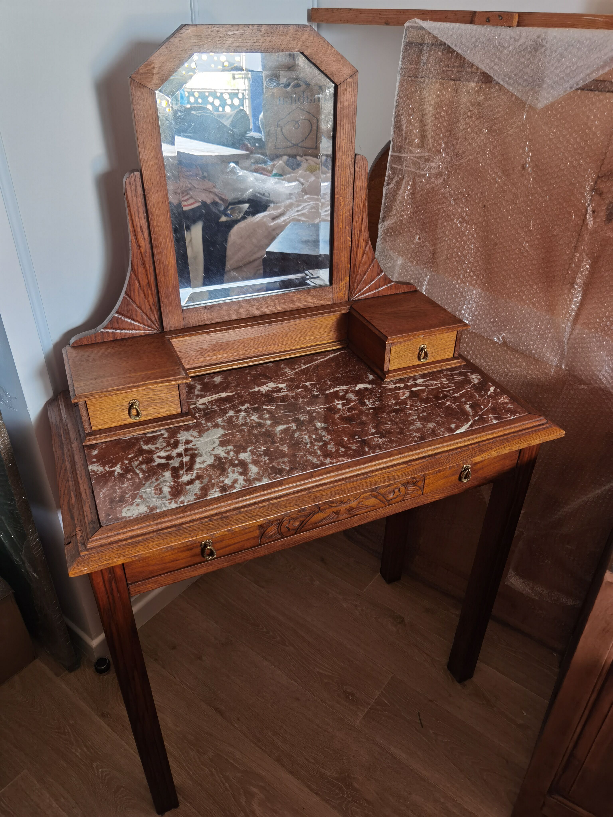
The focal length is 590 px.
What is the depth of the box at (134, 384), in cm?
101.4
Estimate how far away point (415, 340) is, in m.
1.158
